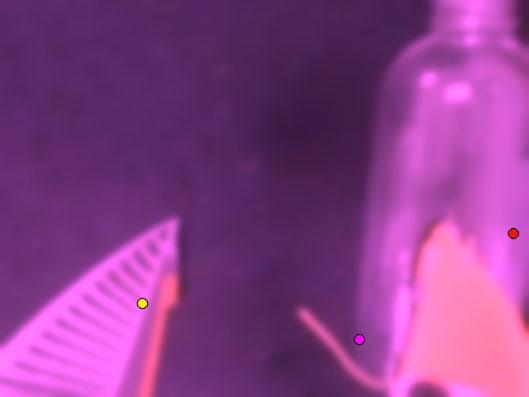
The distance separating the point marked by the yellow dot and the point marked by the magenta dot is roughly 9.9 cm.
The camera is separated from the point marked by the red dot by 15.9 cm.
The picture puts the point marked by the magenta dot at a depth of 17.9 cm.
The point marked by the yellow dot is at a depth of 10.1 cm.
